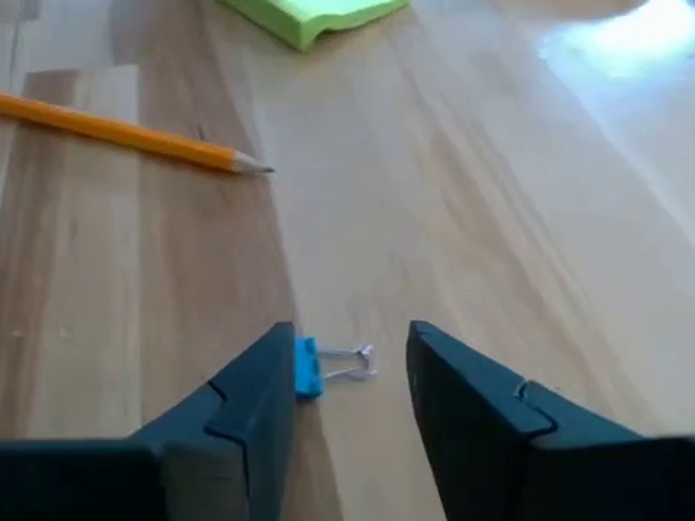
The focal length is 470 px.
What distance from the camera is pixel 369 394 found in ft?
0.41

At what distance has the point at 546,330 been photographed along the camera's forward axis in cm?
14.2

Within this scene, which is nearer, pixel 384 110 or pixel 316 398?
pixel 316 398

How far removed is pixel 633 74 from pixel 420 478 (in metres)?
0.20

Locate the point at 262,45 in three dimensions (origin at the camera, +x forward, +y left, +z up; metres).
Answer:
(0.206, 0.038, 0.095)

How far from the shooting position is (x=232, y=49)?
202 mm

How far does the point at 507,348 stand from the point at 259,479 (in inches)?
3.67

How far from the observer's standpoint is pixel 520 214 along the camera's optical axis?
0.544 feet

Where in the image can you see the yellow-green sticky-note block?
[312, 16]

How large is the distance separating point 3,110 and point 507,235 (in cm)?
18.6

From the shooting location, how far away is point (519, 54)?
0.723 feet

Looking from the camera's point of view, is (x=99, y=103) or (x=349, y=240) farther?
(x=99, y=103)

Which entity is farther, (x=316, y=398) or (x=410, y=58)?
(x=410, y=58)

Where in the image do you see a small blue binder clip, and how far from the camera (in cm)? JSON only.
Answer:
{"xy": [307, 368], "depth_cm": 12.3}

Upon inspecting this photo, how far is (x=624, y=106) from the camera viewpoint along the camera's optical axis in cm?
20.6

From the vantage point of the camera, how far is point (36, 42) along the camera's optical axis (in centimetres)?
19.3

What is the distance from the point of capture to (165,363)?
0.403 ft

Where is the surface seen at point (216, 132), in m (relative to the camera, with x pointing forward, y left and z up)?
(0.173, 0.049, 0.048)

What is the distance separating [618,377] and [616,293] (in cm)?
2.8

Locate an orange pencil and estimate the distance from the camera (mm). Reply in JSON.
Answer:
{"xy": [60, 113], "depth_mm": 163}

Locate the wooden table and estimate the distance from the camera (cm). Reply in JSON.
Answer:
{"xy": [536, 217], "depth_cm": 16.6}
